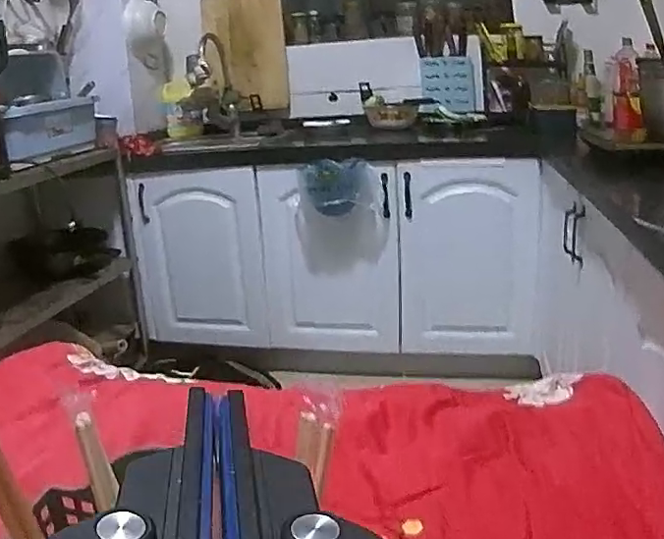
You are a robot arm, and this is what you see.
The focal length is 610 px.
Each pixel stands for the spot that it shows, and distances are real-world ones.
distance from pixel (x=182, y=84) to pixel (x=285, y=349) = 3.5 ft
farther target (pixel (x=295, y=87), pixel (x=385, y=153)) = Pixel (x=295, y=87)
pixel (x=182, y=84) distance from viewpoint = 7.1 ft
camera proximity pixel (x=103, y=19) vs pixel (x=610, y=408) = Pixel (x=610, y=408)
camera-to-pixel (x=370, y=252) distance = 5.7 ft
